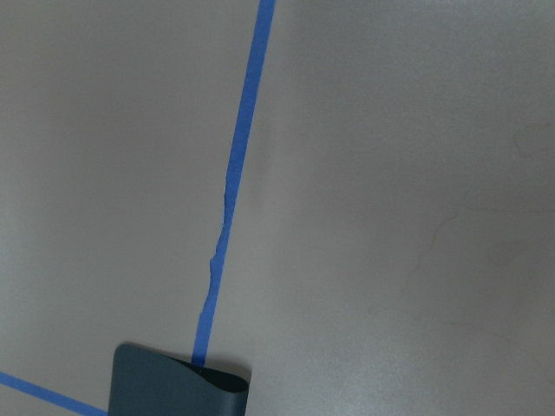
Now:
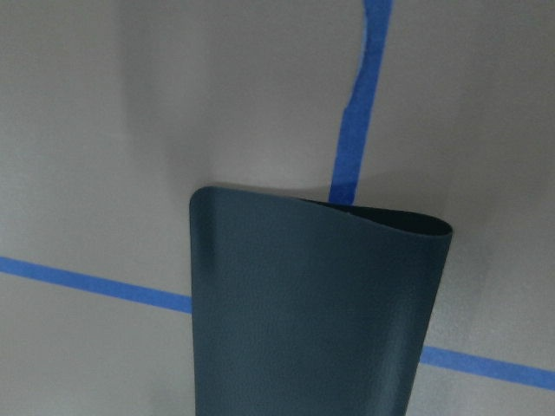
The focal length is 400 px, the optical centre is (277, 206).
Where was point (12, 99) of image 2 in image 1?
[29, 280]
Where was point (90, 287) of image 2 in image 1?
[47, 397]
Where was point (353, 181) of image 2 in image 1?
[204, 353]
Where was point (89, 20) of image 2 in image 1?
[80, 250]
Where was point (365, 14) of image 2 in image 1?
[210, 271]
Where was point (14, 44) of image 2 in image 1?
[38, 253]
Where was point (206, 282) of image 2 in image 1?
[117, 403]
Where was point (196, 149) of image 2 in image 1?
[123, 322]
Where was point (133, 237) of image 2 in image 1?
[79, 368]
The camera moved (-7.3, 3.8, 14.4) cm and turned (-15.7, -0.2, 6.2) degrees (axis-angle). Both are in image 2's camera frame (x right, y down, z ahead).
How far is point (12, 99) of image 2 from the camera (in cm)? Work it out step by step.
Match in image 1: (29, 280)
Lens distortion: small
Without the rotation = (29, 280) rotated by (15.7, 0.2, -6.2) degrees = (40, 195)
Parallax in y = 195 - 99 = 96 px
Pixels from centre = 195 - 206 = -11 px
Depth = (focal length · move down - pixels from centre · move ahead) / parallax = (400 · 3.8 - (-11) · 14.4) / 96 = (1520 - (-158.4)) / 96 = 1678.4 / 96 = 17.5 cm
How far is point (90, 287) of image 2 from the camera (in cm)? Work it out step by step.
Match in image 1: (47, 397)
Lens distortion: small
Without the rotation = (47, 397) rotated by (15.7, 0.2, -6.2) degrees = (84, 296)
Parallax in y = 296 - 287 = 9 px, too small to triangulate
Estimated depth ≈ 20.5 cm
